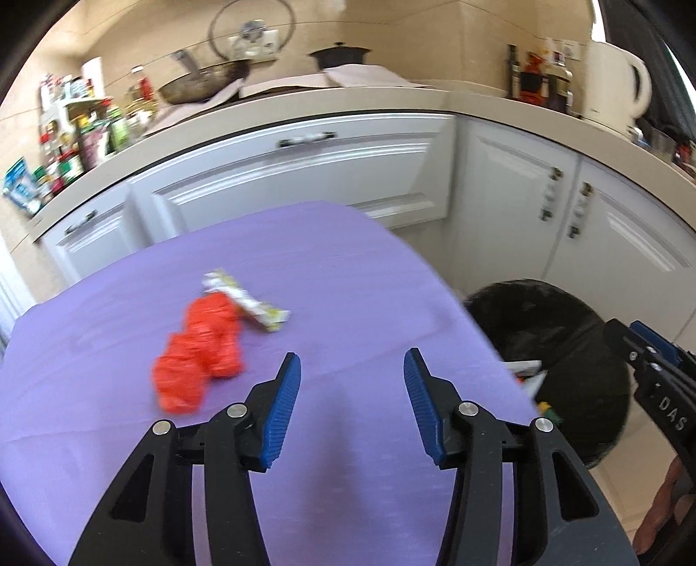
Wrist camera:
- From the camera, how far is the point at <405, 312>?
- Approximately 20.2 centimetres
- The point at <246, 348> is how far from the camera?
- Approximately 18.7 centimetres
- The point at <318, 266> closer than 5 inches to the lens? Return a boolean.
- False
